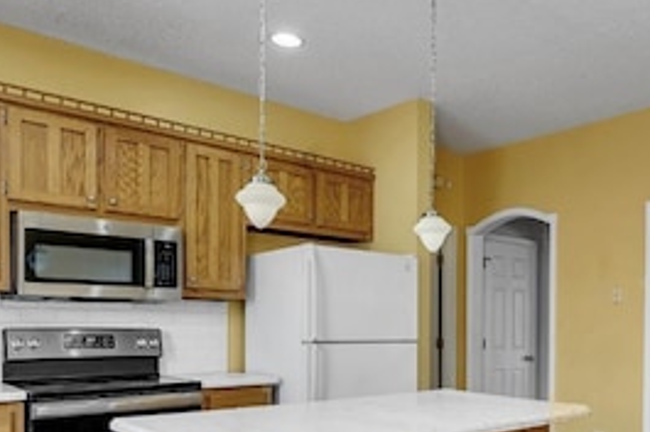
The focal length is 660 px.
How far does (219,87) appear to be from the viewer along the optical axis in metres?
4.55

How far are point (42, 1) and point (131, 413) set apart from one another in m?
1.98

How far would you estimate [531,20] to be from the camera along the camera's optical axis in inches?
131

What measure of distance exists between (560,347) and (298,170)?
228 centimetres

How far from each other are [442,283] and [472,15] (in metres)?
2.54

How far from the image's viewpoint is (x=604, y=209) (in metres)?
4.49

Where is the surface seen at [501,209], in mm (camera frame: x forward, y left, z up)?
(5274, -1450, 44)

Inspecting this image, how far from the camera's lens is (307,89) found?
177 inches

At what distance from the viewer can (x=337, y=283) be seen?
3838mm

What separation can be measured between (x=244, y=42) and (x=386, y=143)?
1.26 m

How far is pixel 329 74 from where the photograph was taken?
4209 mm

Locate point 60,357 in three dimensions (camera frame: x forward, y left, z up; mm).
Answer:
(3756, 1350, -775)

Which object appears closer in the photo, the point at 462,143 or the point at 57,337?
the point at 57,337

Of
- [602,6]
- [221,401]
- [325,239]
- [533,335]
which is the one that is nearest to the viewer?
[602,6]

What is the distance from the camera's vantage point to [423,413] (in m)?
2.28

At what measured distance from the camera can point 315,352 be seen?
3.68 m

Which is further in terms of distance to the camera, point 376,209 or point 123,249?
point 376,209

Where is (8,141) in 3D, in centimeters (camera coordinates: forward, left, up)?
(363, 145, 31)

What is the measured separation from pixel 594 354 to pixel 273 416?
3.00 metres

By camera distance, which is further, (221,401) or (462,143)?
(462,143)

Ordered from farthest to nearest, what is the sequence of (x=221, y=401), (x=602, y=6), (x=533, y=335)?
(x=533, y=335) > (x=221, y=401) > (x=602, y=6)

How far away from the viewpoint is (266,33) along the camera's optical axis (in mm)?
3727

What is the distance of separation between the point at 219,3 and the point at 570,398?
339 centimetres
